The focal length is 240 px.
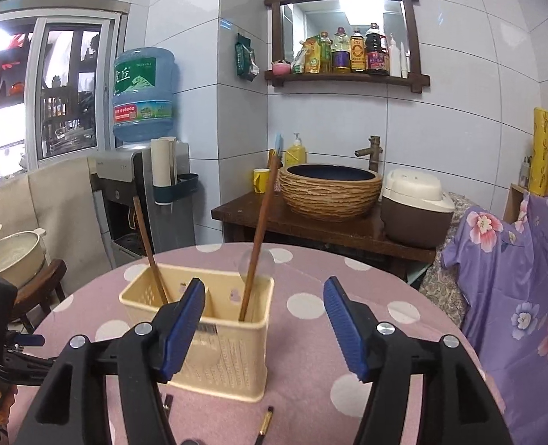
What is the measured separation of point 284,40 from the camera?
0.970 metres

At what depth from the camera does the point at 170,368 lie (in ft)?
0.206

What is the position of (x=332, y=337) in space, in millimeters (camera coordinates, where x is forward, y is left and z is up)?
(342, -95, -181)

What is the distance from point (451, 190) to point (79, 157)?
1.678m

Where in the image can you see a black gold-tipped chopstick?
(261, 436)

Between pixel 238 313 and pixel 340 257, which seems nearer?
pixel 238 313

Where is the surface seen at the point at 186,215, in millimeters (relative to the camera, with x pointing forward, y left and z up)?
(1012, 387, 32)

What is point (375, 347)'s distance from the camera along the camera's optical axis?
70 mm

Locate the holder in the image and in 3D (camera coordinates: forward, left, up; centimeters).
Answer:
(226,354), at (19.6, 4.3, -12.3)

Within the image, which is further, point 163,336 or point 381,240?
point 381,240

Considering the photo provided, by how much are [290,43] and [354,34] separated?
0.353 m

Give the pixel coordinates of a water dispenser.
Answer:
[174, 228]

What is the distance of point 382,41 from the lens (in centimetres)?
71.1

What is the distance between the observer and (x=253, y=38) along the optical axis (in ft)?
2.926

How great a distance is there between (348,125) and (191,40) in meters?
0.800

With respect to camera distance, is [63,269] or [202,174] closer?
[63,269]

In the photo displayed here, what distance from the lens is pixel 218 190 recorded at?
943 millimetres

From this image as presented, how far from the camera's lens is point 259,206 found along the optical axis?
0.944 metres

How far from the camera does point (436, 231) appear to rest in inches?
22.03

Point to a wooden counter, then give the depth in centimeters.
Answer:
(323,229), 74.0 centimeters

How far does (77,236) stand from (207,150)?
709mm
